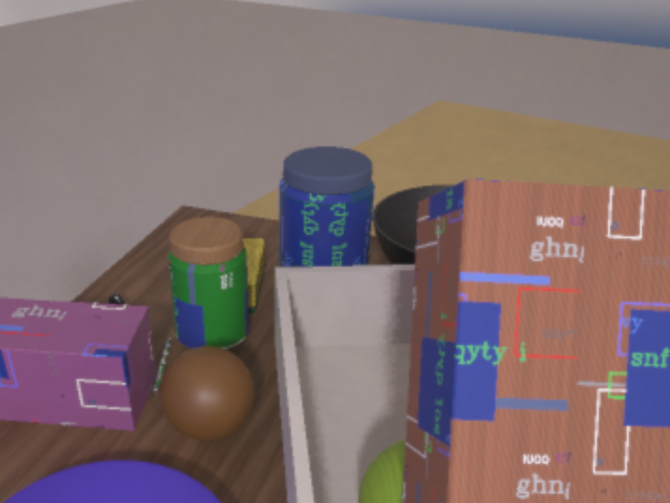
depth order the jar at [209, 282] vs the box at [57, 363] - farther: The jar
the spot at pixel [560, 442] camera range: 11.0 in
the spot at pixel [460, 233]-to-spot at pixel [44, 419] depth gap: 7.5 in
